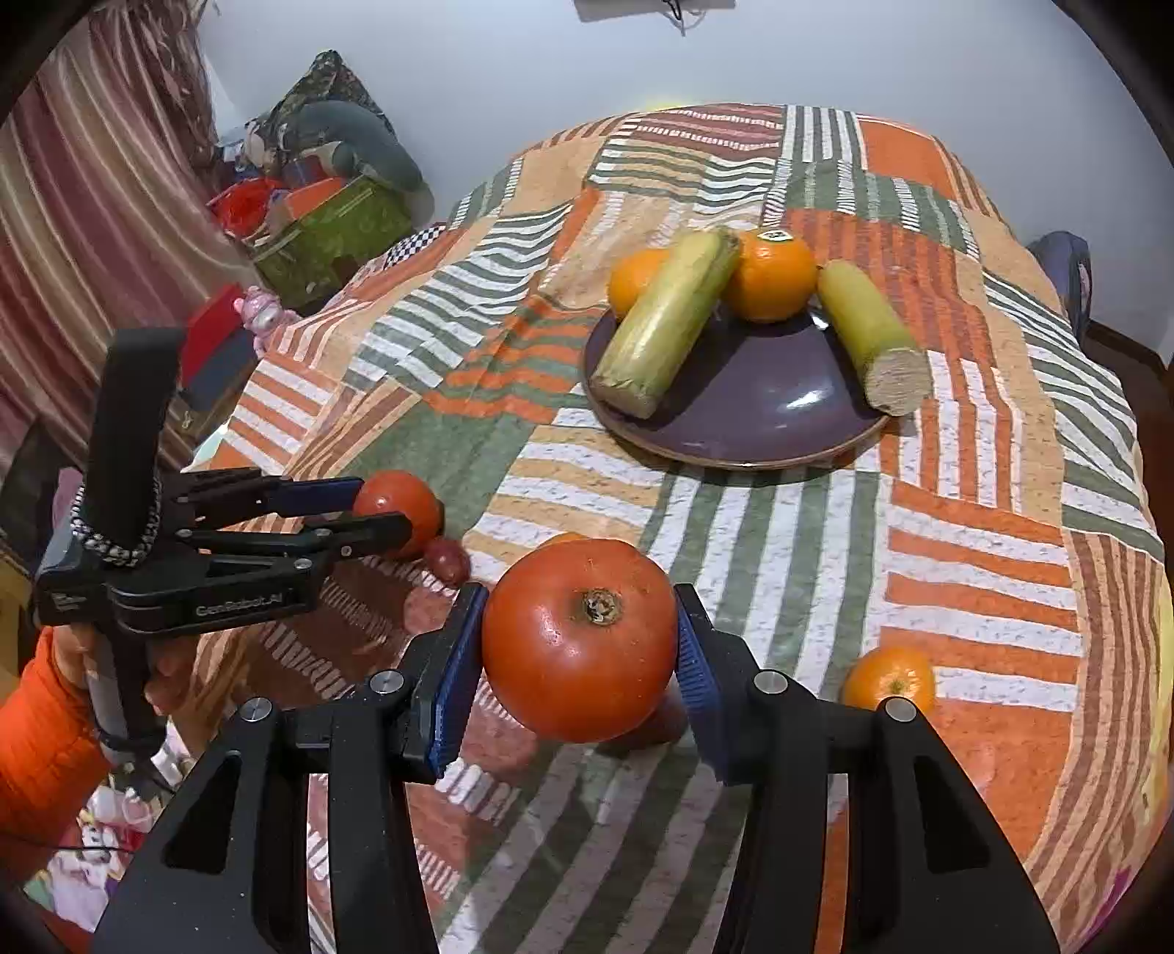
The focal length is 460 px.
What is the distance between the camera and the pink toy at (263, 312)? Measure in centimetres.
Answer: 73.5 cm
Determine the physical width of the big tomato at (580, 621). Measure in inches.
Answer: 1.7 in
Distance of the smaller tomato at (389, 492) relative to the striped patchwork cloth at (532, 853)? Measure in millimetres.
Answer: 175 mm
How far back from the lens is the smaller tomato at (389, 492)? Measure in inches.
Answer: 8.5 in
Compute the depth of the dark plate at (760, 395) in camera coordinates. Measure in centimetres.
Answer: 22.0 cm
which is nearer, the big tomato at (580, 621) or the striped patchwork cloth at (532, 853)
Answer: The big tomato
